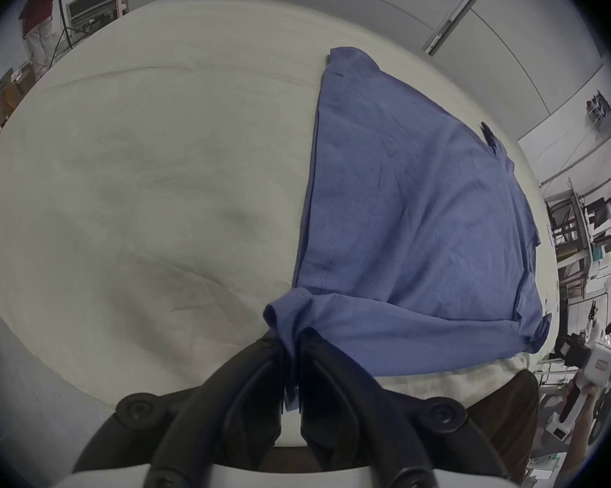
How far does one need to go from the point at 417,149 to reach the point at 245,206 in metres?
0.20

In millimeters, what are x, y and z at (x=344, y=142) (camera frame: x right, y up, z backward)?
(36, 91, -171)

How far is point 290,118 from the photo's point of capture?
159 millimetres

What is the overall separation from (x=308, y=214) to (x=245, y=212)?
45 millimetres

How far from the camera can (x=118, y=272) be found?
0.348 feet

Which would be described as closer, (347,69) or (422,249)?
(422,249)

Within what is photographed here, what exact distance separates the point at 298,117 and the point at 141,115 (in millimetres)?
145

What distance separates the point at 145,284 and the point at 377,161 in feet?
0.70

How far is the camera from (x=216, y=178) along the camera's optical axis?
0.13 meters

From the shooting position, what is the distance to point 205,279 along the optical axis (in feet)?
0.41

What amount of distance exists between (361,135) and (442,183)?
0.346ft

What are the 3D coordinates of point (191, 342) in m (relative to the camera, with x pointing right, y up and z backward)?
(-0.076, -0.067, -0.116)

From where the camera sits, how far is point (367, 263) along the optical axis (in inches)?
5.81

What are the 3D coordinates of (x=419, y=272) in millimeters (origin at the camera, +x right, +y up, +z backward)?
(97, -24, -160)

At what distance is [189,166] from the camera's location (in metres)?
0.13

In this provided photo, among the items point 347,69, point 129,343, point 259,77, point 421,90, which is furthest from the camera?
point 421,90

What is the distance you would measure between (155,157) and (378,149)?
0.20 meters

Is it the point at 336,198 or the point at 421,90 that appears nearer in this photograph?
the point at 336,198

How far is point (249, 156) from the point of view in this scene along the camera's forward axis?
142mm

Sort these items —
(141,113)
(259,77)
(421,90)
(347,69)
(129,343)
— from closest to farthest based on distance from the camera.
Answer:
1. (129,343)
2. (141,113)
3. (259,77)
4. (347,69)
5. (421,90)

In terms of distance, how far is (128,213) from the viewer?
0.355 feet

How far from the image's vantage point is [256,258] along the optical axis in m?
0.14

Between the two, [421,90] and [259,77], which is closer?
[259,77]
